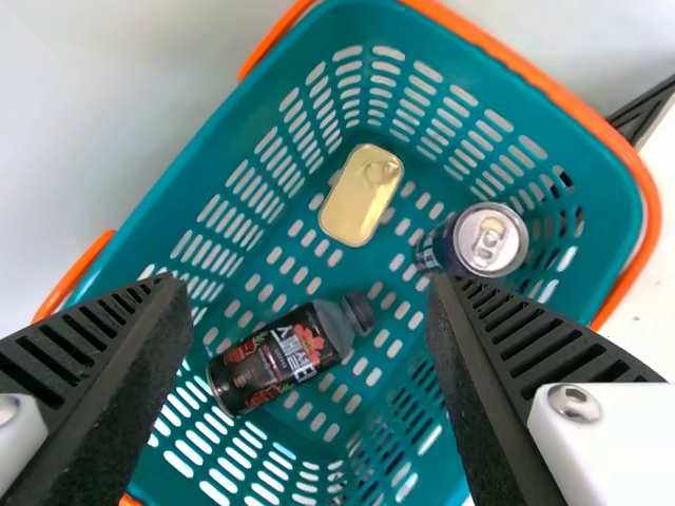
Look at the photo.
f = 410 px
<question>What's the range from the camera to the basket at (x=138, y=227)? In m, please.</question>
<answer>The basket at (x=138, y=227) sits about 0.246 m away.</answer>
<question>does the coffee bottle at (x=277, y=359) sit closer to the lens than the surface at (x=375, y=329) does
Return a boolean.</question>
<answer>True</answer>
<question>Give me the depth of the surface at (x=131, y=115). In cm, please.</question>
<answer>Roughly 32.7 cm.</answer>
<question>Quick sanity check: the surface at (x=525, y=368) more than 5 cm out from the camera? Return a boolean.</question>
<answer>True</answer>
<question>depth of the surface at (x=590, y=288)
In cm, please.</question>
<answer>The camera is 24.9 cm from the surface at (x=590, y=288).</answer>
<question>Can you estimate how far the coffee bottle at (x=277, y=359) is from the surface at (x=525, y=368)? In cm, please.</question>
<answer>That's roughly 31.1 cm.</answer>
